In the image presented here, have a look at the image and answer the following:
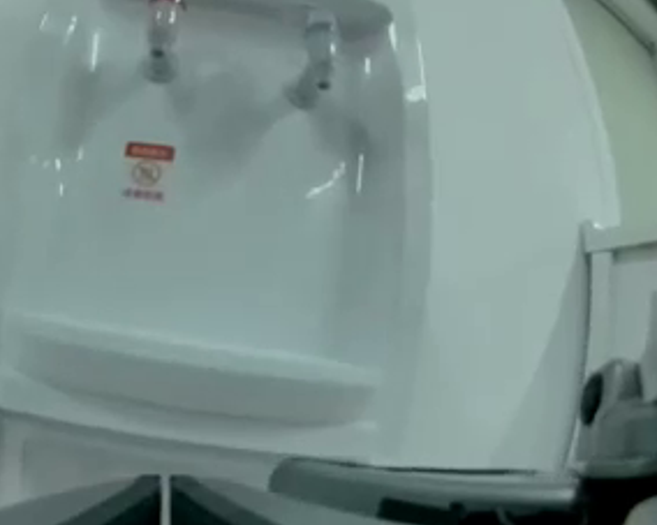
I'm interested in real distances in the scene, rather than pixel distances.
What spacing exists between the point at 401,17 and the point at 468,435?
0.60 meters

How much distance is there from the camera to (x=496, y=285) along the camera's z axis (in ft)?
2.17

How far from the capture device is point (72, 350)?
0.443 feet

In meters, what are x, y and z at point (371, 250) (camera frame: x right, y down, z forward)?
(0.030, -0.008, 0.260)

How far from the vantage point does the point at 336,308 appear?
24.8cm

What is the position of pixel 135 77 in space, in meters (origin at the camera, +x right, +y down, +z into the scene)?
(-0.127, -0.143, 0.217)

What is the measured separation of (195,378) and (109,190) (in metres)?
0.14

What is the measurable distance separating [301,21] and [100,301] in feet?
0.92

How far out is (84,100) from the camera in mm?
195

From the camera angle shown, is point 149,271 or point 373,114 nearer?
point 149,271

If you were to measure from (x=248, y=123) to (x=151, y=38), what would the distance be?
90 millimetres

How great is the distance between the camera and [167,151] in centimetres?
21.8

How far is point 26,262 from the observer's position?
0.505 ft

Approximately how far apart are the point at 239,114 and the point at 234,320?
14.9 centimetres

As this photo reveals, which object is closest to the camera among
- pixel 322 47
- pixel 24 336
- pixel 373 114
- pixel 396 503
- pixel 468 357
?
pixel 396 503

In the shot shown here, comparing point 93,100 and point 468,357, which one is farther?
point 468,357

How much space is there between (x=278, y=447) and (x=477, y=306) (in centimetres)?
52.9

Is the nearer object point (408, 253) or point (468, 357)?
point (408, 253)

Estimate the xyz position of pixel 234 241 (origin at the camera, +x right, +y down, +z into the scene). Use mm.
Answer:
(-60, -15, 227)

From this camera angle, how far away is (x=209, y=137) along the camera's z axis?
0.765 feet

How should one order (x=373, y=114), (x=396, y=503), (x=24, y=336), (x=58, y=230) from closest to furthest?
(x=396, y=503)
(x=24, y=336)
(x=58, y=230)
(x=373, y=114)

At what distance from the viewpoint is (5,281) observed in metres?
0.14

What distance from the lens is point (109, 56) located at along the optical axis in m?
0.21
